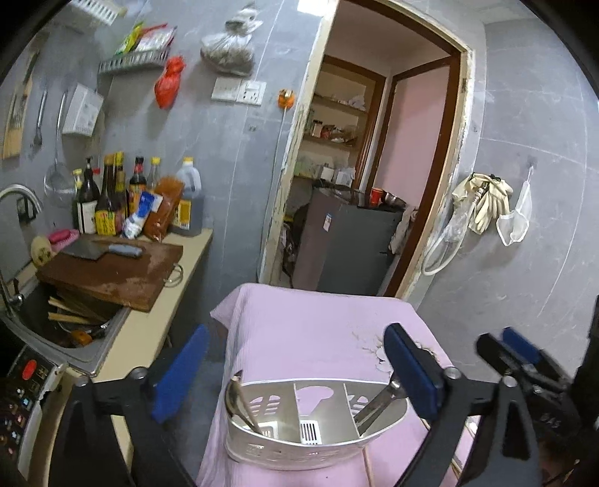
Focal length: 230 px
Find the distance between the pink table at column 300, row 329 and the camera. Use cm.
45.3 cm

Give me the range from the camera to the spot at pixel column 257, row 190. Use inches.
30.2 in

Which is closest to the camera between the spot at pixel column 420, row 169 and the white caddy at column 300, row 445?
The white caddy at column 300, row 445

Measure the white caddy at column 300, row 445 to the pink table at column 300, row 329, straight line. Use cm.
30.7 cm

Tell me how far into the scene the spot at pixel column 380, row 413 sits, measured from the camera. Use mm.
209 mm

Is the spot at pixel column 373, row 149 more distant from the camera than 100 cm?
Yes

